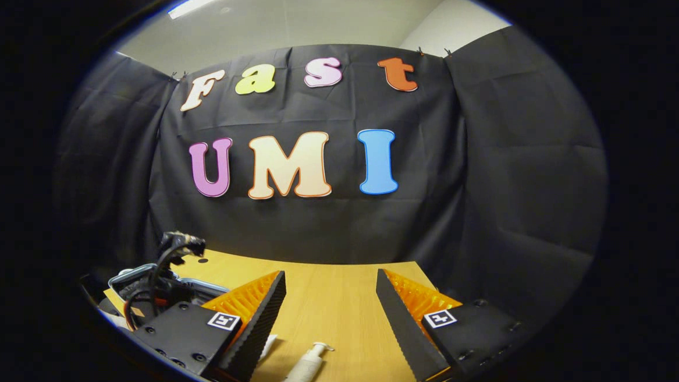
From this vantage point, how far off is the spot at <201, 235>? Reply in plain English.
That's 81.9 cm.
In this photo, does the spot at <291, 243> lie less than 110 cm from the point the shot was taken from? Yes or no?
Yes.
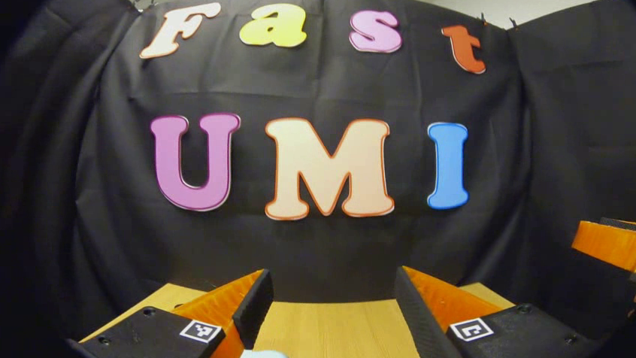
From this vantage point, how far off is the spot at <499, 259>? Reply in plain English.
That's 64.0 cm.
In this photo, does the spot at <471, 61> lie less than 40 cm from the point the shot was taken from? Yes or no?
No.
